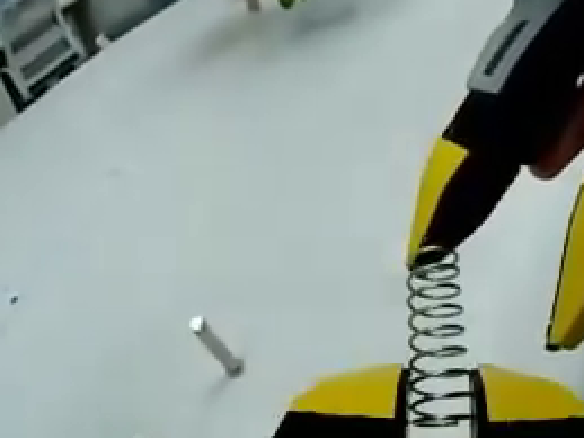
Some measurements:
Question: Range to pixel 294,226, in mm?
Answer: 427 millimeters

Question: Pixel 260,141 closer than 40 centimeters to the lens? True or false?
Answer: False

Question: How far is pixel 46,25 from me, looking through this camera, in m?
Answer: 2.558 meters

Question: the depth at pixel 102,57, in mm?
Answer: 1100 millimeters

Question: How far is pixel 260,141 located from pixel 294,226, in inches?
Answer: 6.4 inches

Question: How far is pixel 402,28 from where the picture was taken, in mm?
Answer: 679 millimeters

